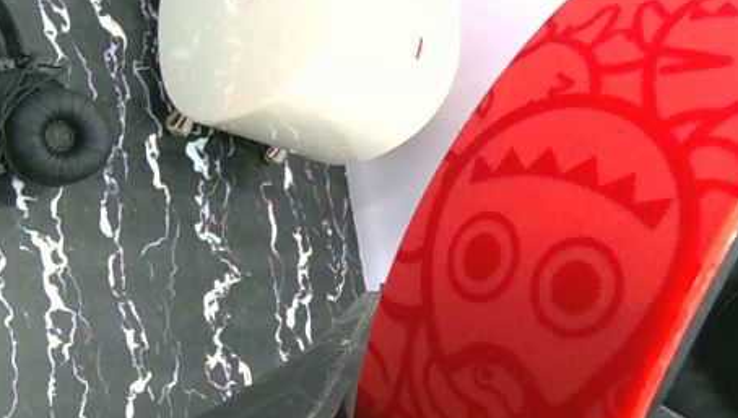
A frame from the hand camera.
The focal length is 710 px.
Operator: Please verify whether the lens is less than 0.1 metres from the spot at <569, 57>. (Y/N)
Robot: Y
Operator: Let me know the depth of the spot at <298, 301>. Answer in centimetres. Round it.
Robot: Seen from the camera, the spot at <298, 301> lies at a depth of 79 centimetres.
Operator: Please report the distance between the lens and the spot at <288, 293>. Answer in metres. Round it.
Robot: The spot at <288, 293> lies at roughly 0.78 metres from the camera.
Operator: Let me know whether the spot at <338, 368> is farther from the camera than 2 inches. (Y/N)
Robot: Y
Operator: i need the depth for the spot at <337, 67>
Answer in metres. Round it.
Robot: The spot at <337, 67> is at a depth of 0.58 metres.
